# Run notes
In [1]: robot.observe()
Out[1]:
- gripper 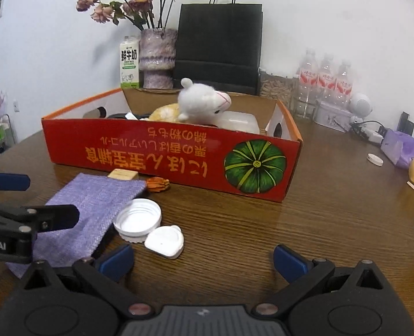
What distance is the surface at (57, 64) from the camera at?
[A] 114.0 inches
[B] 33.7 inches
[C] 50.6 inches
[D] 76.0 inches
B
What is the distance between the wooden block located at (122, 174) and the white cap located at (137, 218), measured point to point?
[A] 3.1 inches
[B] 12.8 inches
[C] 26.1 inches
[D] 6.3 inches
A
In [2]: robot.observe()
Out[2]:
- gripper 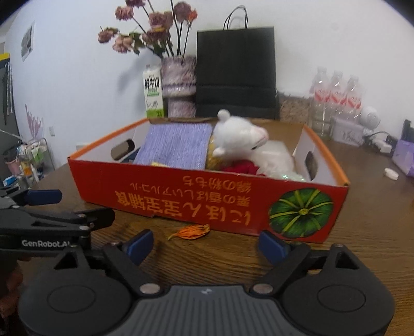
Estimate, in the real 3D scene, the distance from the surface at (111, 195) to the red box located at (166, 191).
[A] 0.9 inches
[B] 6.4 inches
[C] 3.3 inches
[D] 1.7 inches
C
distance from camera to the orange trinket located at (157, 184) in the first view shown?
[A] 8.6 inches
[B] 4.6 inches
A
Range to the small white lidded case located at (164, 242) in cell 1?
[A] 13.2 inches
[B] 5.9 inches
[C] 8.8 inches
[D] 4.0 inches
B
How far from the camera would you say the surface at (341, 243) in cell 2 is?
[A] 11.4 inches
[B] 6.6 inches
B
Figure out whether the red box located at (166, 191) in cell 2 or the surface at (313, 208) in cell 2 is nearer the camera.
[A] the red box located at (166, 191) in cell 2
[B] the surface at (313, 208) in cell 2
B
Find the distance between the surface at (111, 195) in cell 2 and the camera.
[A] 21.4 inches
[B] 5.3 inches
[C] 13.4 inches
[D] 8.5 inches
D
